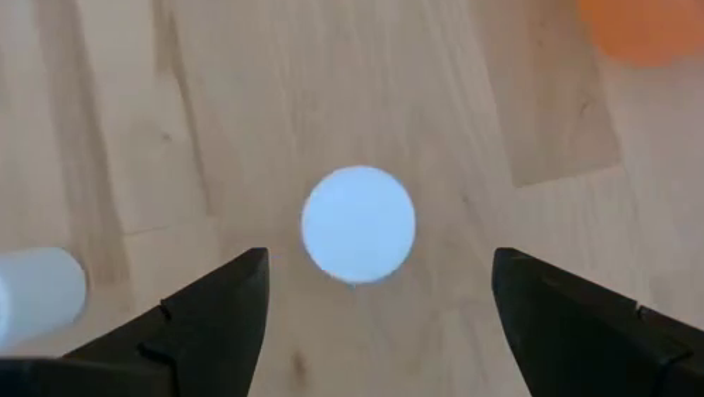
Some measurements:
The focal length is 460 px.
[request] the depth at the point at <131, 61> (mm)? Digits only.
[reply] 222
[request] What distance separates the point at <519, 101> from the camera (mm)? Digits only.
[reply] 219
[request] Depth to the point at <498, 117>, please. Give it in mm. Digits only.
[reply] 219
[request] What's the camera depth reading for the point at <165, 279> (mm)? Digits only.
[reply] 220
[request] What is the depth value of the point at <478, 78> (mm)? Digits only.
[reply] 219
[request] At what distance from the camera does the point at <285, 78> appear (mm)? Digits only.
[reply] 218
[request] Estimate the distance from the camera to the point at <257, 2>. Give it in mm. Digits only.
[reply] 219
